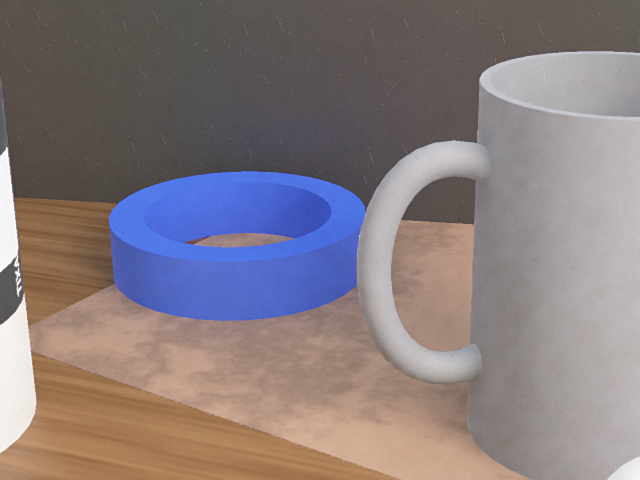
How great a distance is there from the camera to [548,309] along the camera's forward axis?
1.096ft

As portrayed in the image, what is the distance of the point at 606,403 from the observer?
33.8 cm

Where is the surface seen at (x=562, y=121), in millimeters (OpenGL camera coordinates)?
(62, 30, -314)

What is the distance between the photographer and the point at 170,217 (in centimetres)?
52.1

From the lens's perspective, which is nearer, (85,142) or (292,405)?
(292,405)

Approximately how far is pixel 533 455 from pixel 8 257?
0.165 m

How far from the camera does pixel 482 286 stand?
1.165 ft

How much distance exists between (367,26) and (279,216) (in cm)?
9.0

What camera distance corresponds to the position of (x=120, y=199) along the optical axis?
57.7 centimetres

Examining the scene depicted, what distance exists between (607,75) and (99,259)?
9.27 inches

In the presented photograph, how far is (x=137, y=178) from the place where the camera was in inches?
22.50

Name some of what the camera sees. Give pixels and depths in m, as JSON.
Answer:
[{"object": "mug", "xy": [535, 265], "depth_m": 0.332}]

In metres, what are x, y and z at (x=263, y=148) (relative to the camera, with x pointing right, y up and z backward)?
(-0.026, 0.041, -0.554)

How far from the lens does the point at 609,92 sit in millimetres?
380

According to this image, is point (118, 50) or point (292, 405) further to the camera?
point (118, 50)

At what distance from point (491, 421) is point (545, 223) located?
6.9cm

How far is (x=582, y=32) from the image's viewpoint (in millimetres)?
507

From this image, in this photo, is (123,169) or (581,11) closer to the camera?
(581,11)
